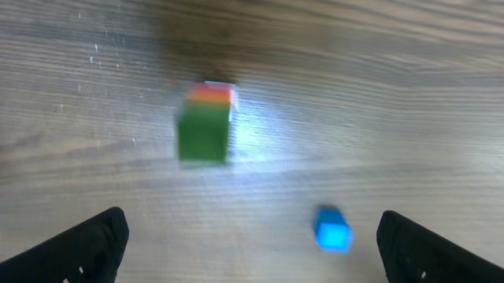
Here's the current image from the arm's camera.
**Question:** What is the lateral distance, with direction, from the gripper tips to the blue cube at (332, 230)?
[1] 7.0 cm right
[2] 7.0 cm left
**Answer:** 1

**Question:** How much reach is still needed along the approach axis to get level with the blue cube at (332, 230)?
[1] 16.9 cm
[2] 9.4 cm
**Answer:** 2

